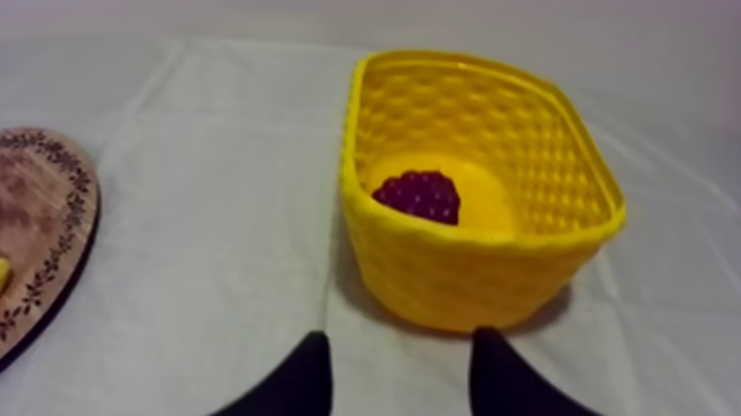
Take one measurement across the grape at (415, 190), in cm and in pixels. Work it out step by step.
Real size: about 5.9 cm
Edge pixels: (383, 182), (458, 202)
Apparent size = sqrt((458 - 383)^2 + (202 - 182)^2) = 78 px
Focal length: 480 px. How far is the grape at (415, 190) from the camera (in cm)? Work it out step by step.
Depth = focal length * real size / apparent size = 480 * 5.9 / 78 = 36.3 cm
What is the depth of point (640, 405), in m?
0.31
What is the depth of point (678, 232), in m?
0.47
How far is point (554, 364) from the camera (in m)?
0.32
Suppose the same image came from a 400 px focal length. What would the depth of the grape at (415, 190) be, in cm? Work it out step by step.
Depth = focal length * real size / apparent size = 400 * 5.9 / 78 = 30.3 cm
